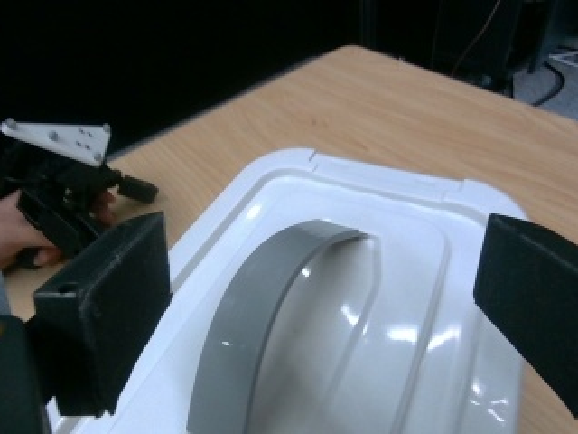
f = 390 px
<question>The lid @ (x=434, y=272) is how far from the camera? Measure in centimeters.</question>
<answer>18.2 cm</answer>
<question>Is the distance from the camera to the handle @ (x=262, y=308) smaller than the distance from the camera to the surface at (x=434, y=140)?</question>
<answer>yep</answer>
<question>Can you tell if the surface at (x=365, y=93) is more than 20 cm away from the camera?</question>
<answer>yep</answer>
<question>Can you tell how far the surface at (x=342, y=217) is from the camera? Measure in centimeters.</question>
<answer>21.4 cm</answer>
<question>Between the surface at (x=537, y=147) and the surface at (x=436, y=346), which is at greater depth?</question>
<answer>the surface at (x=537, y=147)</answer>
<question>Give me the direct distance from the handle @ (x=262, y=308) to the lid @ (x=434, y=272). Measure in centimeters.</question>
<answer>9.0 cm</answer>
<question>Is the surface at (x=405, y=324) nearer the camera than the surface at (x=24, y=391), or is it the reverse?</question>
<answer>the surface at (x=24, y=391)</answer>
